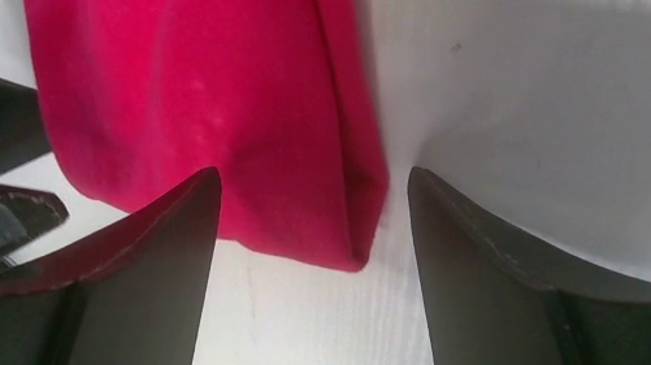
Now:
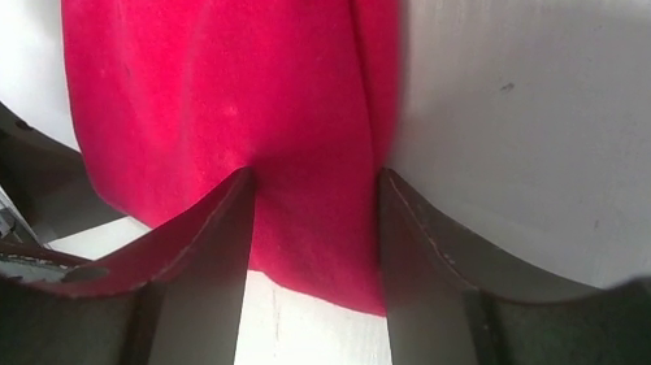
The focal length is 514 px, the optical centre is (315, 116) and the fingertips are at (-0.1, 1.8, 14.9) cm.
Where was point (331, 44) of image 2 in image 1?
[297, 17]
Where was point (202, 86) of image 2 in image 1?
[170, 63]
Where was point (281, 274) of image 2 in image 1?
[257, 237]
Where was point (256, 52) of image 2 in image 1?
[222, 27]
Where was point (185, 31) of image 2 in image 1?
[153, 14]
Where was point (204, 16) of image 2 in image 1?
out of view
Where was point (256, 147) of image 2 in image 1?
[225, 119]
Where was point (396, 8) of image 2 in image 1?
out of view
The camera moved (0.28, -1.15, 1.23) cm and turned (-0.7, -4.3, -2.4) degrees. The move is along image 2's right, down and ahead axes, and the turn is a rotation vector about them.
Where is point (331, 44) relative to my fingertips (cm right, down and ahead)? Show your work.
Match in image 1: (297, 17)
Lens distortion: small
Corrected for the turn = (297, 17) rotated by (0.7, 4.3, 2.4) degrees = (340, 11)
Shift in y = 11 - 44 = -33 px
Pixels from centre = 11 - 116 = -105 px
Depth = (focal length × move down - pixels from centre × move ahead) / shift = (514 × (-1.15) - (-105) × 1.23) / (-33) = (-591.1 - (-129.15)) / (-33) = -461.95 / (-33) = 14.0 cm
Right of the camera = (x - centre x) × depth / focal length = (331 - 315) × 14.0 / 514 = 0.4 cm
Down from the camera = (y - centre y) × depth / focal length = (44 - 116) × 14.0 / 514 = -2.0 cm
From the fingertips = (right, down, depth) - fingertips = (0.4, -2.0, 14.0) - (-0.1, 1.8, 14.9) = (0.5, -3.8, -0.9) cm
If I closed now, would that point be between the fingertips? no
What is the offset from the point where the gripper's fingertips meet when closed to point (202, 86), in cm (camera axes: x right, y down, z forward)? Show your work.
Match in image 1: (170, 63)
Lens distortion: small
Corrected for the turn = (170, 63) rotated by (0.7, 4.3, 2.4) degrees = (213, 53)
Shift in y = 53 - 86 = -33 px
Pixels from centre = 53 - 116 = -63 px
Depth = (focal length × move down - pixels from centre × move ahead) / shift = (514 × (-1.15) - (-63) × 1.23) / (-33) = (-591.1 - (-77.49)) / (-33) = -513.61 / (-33) = 15.6 cm
Right of the camera = (x - centre x) × depth / focal length = (202 - 315) × 15.6 / 514 = -3.4 cm
Down from the camera = (y - centre y) × depth / focal length = (86 - 116) × 15.6 / 514 = -0.9 cm
From the fingertips = (right, down, depth) - fingertips = (-3.4, -0.9, 15.6) - (-0.1, 1.8, 14.9) = (-3.3, -2.7, 0.7) cm
If I closed now, would that point be between the fingertips? no
